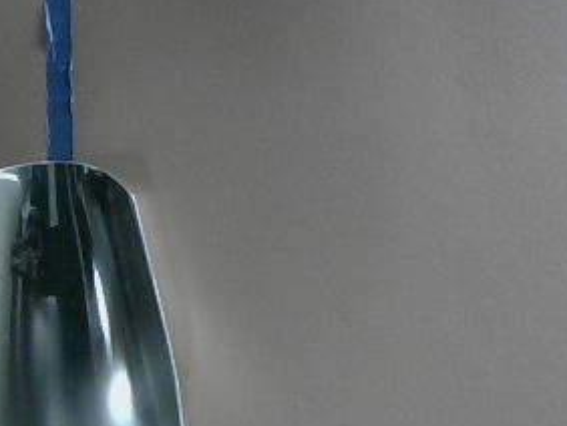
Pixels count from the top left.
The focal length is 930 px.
**Question:** Report the depth value at point (248, 111).
Options: 36 centimetres | 20 centimetres
**Answer:** 36 centimetres

**Question:** For this image, determine the depth of point (503, 119).
Options: 65 centimetres | 36 centimetres | 118 centimetres
**Answer:** 36 centimetres

**Question:** Point (274, 266) closer than 20 centimetres to the lens?
Options: Yes | No
**Answer:** No

**Question:** How far does the camera sit from point (95, 250)?
Options: 50 centimetres | 73 centimetres | 34 centimetres | 106 centimetres
**Answer:** 34 centimetres

**Question:** 53 centimetres: is point (407, 143) farther than that from the camera?
Options: Yes | No
**Answer:** No

**Question:** How far away from the viewer does point (200, 374) sit?
Options: 9 centimetres | 15 centimetres | 23 centimetres | 37 centimetres
**Answer:** 37 centimetres

**Question:** What depth would a depth sensor at the camera report for point (292, 127)?
Options: 36 centimetres | 20 centimetres | 65 centimetres | 11 centimetres
**Answer:** 36 centimetres

